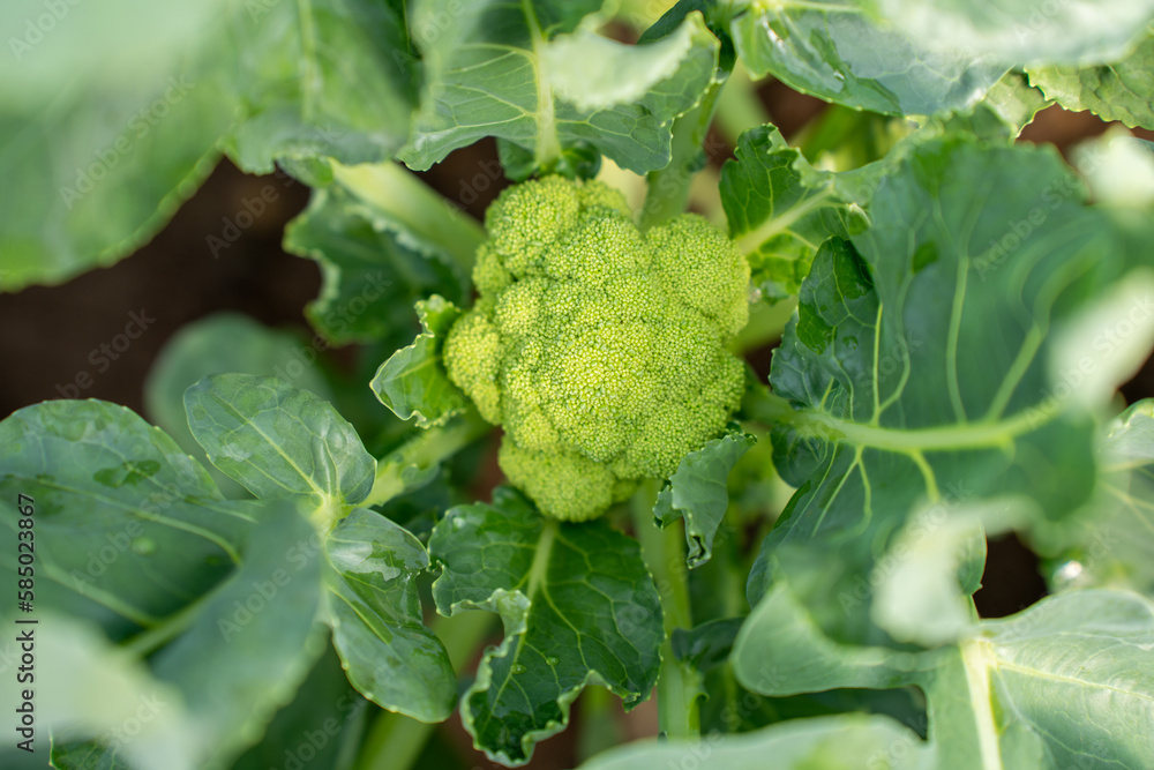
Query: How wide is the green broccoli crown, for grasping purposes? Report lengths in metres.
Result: 0.105
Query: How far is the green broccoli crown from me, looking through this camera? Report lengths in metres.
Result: 0.364
